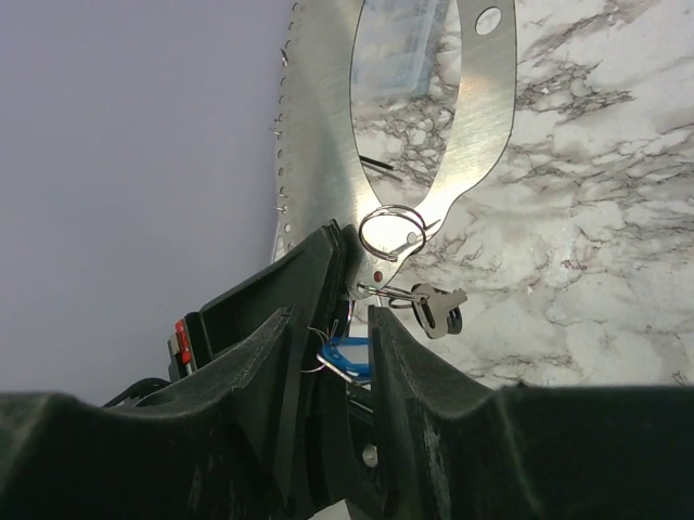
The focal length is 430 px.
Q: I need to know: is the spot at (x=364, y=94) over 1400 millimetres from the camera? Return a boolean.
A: False
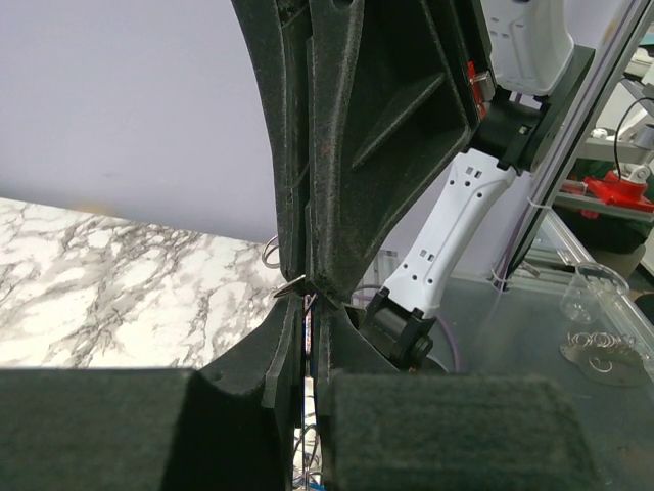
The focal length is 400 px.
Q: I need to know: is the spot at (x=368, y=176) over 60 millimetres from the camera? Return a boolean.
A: True
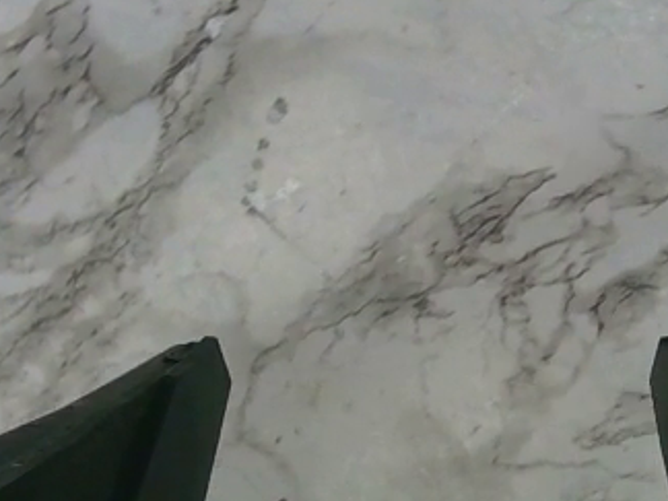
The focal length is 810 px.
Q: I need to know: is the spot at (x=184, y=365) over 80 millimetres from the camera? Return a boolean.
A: True
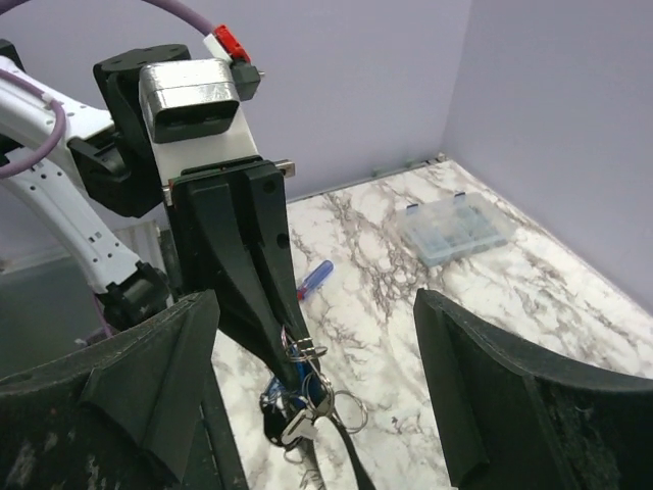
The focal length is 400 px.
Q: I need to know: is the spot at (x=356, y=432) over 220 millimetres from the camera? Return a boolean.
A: True
